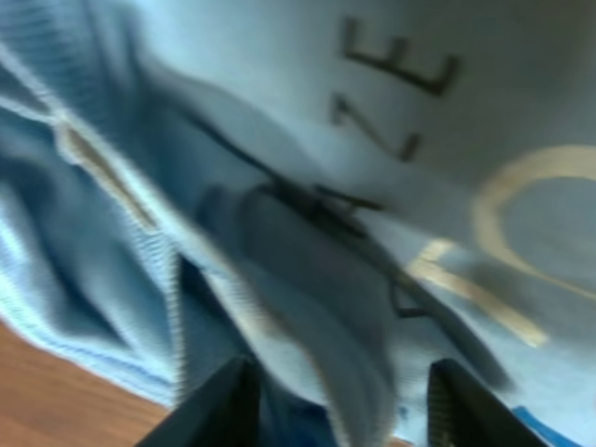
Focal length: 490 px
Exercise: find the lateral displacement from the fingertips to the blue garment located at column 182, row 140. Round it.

I'd say 3 cm left.

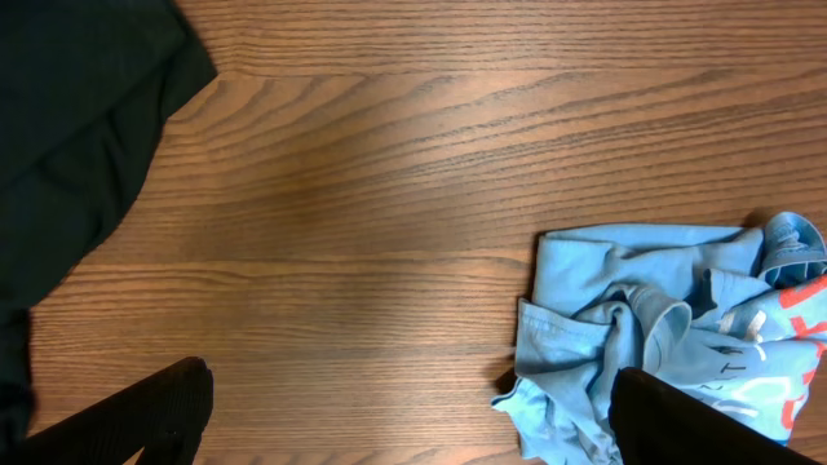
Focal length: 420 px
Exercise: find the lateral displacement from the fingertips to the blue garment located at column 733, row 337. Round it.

I'd say 20 cm right.

